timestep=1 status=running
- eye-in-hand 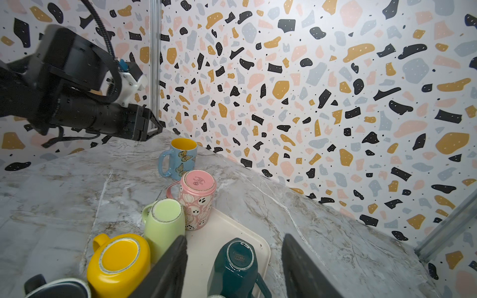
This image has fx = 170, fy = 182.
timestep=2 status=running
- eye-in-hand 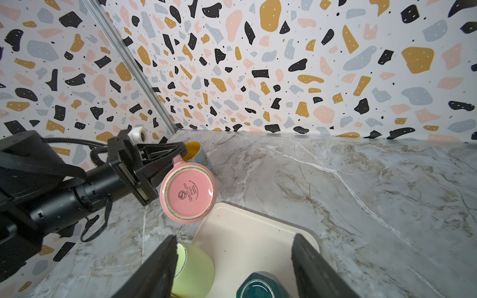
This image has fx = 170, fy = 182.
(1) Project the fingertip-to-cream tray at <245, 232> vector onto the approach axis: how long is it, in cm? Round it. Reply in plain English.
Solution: Looking down the gripper's axis, the fingertips are behind the cream tray at <245, 232> by 20 cm.
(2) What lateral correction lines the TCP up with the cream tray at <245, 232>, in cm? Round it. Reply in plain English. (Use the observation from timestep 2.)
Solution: Laterally, the cream tray at <245, 232> lies away from the gripper tips by 3 cm to the right.
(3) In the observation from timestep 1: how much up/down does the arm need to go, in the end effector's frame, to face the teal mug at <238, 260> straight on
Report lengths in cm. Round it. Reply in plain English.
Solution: In the tool frame, the teal mug at <238, 260>'s up/down displacement from the approach line is 19 cm down.
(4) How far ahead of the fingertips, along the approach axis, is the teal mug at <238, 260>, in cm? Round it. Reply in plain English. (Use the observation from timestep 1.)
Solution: Along the tool axis, the teal mug at <238, 260> sits beyond the tool tip by 10 cm.
